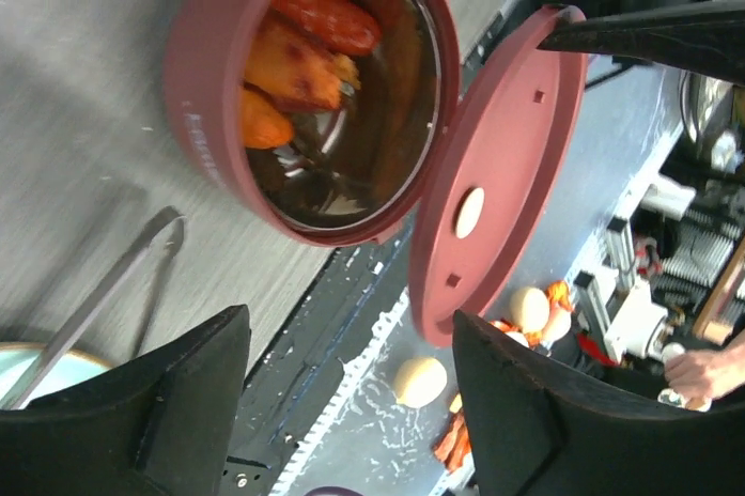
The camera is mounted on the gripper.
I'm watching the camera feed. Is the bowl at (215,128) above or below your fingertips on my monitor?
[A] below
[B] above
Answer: [B]
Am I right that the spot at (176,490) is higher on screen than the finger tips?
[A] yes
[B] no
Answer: [B]
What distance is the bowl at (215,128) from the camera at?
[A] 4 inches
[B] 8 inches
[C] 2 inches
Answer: [B]
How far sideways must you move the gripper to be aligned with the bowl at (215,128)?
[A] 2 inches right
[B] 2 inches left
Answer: [B]
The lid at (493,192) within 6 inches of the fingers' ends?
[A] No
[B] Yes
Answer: [B]
